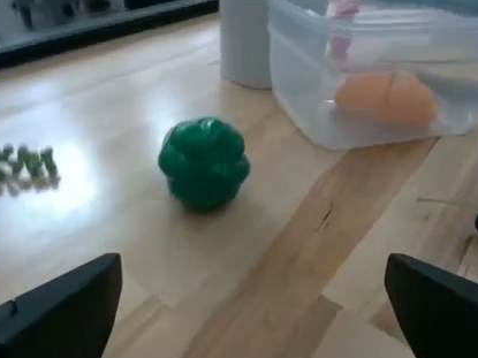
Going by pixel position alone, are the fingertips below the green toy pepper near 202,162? Yep.
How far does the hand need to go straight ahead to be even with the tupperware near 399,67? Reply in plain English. The gripper's remaining advance to be level with the tupperware near 399,67 is 13.6 centimetres.
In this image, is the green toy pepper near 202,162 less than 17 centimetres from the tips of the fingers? yep
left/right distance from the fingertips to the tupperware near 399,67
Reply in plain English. The lateral move that lines the hand up with the tupperware near 399,67 is 8.9 centimetres to the right.
